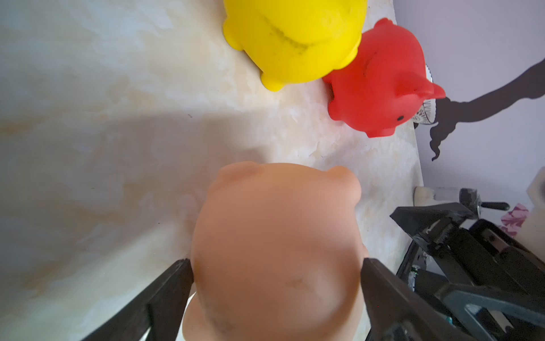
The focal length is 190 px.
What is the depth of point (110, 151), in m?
0.116
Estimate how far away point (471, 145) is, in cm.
51.4
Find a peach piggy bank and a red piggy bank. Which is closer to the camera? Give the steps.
Peach piggy bank: at (282, 270), depth ~ 7.9 cm
Red piggy bank: at (383, 88), depth ~ 20.0 cm
Comparison: 7.9 < 20.0
Closer: peach piggy bank
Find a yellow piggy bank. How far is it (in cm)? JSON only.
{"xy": [299, 38], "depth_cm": 12.9}
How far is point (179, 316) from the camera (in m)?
0.087
